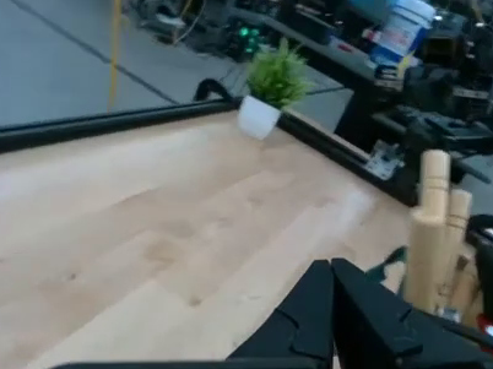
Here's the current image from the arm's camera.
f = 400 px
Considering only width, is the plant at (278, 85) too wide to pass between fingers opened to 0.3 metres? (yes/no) No
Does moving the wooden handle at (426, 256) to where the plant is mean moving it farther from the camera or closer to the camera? Farther
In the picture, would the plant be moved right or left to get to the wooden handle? Right
